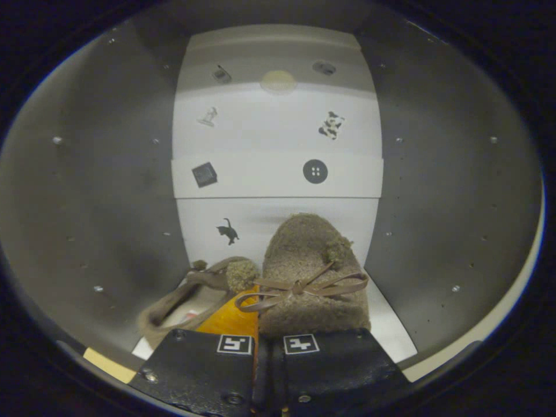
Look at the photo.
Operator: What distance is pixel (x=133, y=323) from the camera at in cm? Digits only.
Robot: 13.2
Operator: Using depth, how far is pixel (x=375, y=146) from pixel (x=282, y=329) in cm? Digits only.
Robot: 30.3
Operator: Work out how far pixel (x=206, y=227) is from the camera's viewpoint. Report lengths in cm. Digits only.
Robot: 28.6
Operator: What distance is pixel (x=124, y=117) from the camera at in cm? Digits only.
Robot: 13.2
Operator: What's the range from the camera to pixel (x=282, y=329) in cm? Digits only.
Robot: 7.5
